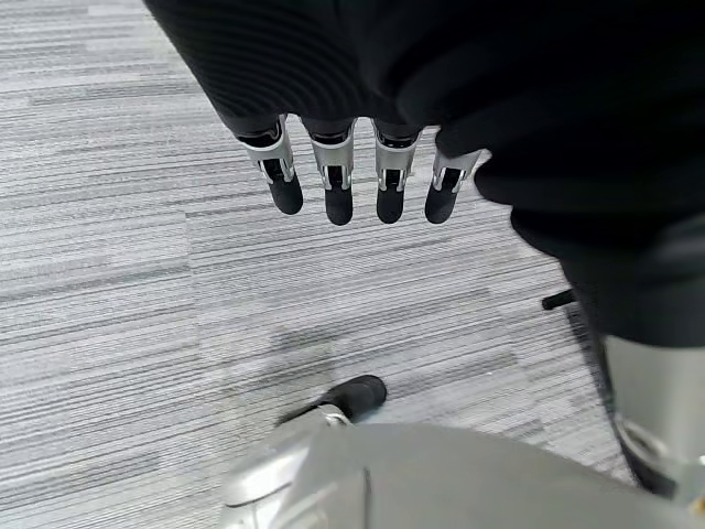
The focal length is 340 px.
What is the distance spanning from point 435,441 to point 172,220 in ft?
1.911

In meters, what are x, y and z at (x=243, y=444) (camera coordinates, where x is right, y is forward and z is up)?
(-0.168, 0.500, -0.232)

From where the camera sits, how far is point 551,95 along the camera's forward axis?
0.050m

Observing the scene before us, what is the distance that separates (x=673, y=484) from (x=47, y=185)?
0.776m

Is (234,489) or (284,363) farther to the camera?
(284,363)

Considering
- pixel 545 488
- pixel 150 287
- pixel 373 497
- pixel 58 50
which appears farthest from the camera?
pixel 58 50

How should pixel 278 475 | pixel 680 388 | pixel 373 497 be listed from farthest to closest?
pixel 278 475
pixel 373 497
pixel 680 388

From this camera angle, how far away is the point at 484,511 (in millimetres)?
97

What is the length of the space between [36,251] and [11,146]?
0.666 feet

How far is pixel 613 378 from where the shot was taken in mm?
75

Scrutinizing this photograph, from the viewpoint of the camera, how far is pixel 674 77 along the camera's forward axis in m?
0.042

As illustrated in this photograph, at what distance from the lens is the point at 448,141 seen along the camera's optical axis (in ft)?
0.225

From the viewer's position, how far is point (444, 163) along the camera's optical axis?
0.490 ft

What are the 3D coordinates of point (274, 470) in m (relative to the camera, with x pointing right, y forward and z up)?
(-0.063, 0.255, -0.137)

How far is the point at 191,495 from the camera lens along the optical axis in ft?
1.549

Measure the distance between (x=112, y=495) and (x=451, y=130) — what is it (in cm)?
60.5

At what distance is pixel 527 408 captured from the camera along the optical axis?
0.598 metres

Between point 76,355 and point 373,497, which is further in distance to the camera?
point 76,355

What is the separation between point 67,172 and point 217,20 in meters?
0.694

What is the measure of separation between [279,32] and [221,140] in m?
0.661

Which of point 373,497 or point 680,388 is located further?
point 373,497

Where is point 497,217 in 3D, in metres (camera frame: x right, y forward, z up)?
(0.278, 0.702, 0.136)

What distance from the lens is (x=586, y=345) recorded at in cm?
65.1
